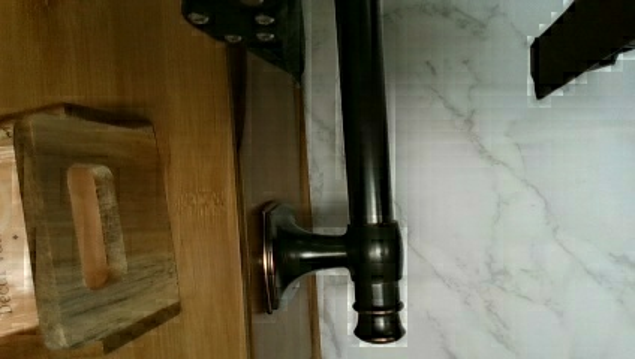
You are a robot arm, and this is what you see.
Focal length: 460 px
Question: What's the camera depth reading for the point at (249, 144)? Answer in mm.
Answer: 201 mm

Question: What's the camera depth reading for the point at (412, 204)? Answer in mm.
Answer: 292 mm

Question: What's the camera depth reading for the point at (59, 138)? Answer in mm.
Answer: 140 mm

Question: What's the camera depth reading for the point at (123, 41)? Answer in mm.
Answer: 191 mm

